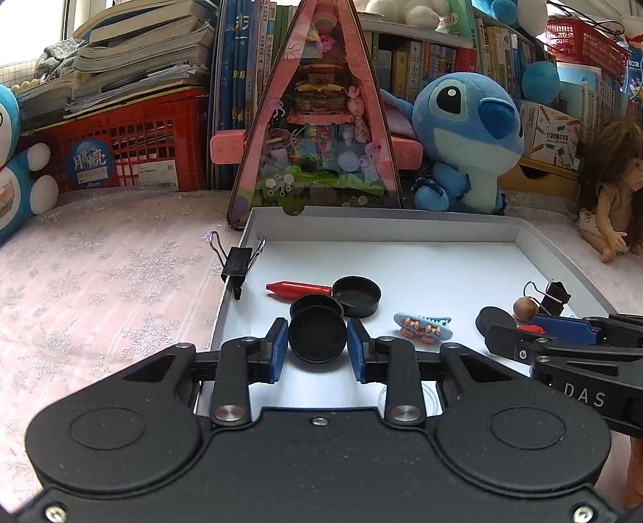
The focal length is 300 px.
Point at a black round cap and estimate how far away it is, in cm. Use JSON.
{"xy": [318, 336], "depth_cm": 16.0}
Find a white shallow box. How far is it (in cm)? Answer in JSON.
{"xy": [432, 264], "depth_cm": 25.8}
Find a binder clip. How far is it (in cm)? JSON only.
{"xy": [240, 260], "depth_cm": 18.9}
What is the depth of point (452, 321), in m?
0.197
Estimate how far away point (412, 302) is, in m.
0.215
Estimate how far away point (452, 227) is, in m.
0.285
